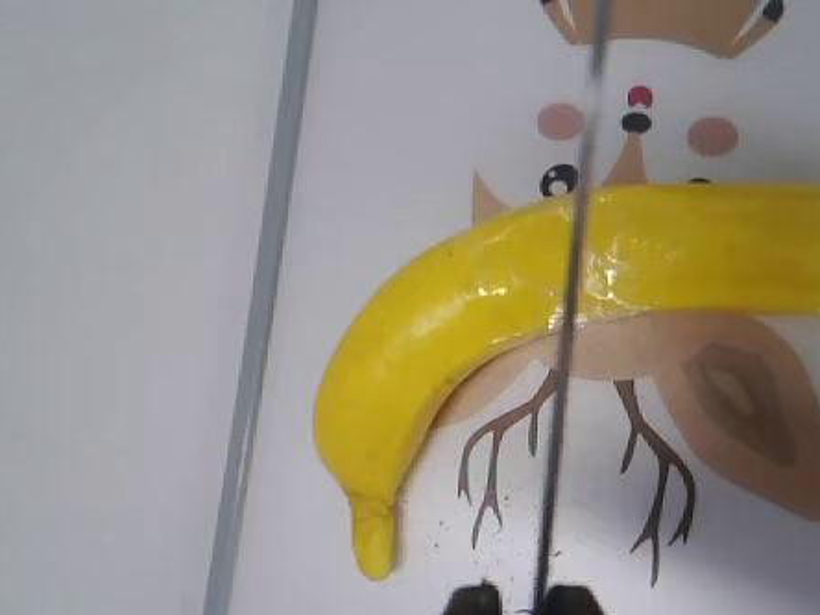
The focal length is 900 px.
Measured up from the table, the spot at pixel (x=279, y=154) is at 0.0 cm.
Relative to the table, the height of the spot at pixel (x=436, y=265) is 3.3 cm.
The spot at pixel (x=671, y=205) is 3.3 cm above the table.
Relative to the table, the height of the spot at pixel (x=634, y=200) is 3.3 cm.
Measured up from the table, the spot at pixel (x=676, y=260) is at 3.3 cm.
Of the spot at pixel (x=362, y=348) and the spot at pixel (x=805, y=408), the spot at pixel (x=362, y=348) is higher.
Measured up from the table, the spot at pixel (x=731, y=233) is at 3.3 cm.
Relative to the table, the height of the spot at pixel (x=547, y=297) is 3.2 cm.
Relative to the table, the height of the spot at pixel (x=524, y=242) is 3.3 cm.
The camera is 26.2 cm above the table.
